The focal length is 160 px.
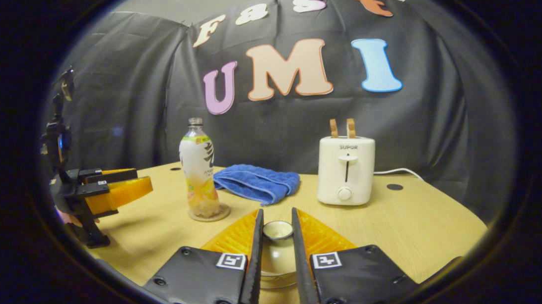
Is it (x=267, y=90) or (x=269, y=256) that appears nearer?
(x=269, y=256)

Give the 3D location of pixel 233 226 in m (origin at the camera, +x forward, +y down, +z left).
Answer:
(0.111, 0.067, 0.030)

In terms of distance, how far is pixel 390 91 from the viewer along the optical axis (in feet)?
1.446

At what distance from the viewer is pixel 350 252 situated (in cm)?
6.1

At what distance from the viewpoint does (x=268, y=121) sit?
26.89 inches

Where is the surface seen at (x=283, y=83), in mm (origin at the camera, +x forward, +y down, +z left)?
(624, -332, -51)

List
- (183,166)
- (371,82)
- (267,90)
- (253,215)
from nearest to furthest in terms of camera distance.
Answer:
(253,215)
(183,166)
(371,82)
(267,90)

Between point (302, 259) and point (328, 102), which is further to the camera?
point (328, 102)

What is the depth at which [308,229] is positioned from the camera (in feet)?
0.342

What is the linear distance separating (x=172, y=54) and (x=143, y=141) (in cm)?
77.3

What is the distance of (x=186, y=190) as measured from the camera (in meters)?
0.438

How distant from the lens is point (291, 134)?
2.126 ft

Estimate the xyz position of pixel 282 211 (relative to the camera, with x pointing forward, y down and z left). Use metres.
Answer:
(0.334, 0.152, -0.025)

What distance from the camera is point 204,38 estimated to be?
0.785 meters

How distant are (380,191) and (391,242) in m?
0.252

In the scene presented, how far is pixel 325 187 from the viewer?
0.344 metres

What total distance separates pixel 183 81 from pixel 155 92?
0.243 m

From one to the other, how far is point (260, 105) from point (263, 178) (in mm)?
394

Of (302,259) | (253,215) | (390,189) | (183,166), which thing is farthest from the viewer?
(390,189)

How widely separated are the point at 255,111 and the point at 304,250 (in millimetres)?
689

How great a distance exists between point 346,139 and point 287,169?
15.57 inches

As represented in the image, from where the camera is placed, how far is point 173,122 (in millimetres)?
921

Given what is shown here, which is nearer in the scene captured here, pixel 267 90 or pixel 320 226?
pixel 320 226
